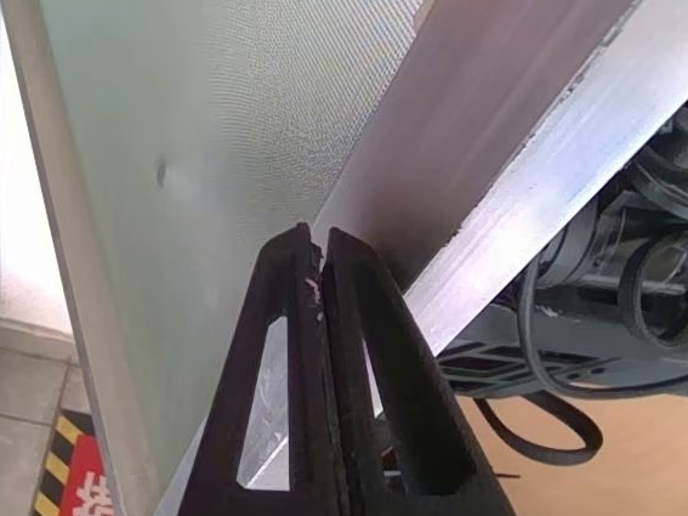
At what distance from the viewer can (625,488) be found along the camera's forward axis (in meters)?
1.426

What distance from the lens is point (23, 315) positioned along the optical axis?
4.462 ft

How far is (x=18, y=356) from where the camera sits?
1448mm

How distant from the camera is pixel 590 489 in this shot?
4.713ft

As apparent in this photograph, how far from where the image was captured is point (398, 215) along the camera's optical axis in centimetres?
13.5

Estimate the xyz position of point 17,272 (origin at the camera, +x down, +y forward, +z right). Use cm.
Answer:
(2.3, 121.8, -52.7)

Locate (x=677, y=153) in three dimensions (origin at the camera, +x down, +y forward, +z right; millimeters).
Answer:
(-32, 259, 101)

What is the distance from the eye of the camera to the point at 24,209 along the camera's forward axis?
3.457 feet

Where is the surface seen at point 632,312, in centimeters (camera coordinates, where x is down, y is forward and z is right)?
(2.0, 30.0, 10.3)

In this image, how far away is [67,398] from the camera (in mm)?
1444

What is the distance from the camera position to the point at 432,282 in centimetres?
13.4

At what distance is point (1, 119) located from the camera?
2.891 feet
